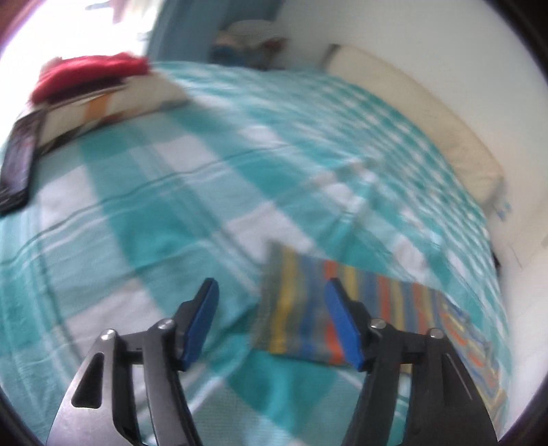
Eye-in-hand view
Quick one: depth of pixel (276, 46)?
141.3 centimeters
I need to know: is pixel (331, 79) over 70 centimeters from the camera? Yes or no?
yes
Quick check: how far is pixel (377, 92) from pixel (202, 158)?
148.9 centimeters
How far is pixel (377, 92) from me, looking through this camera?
113.5 centimeters
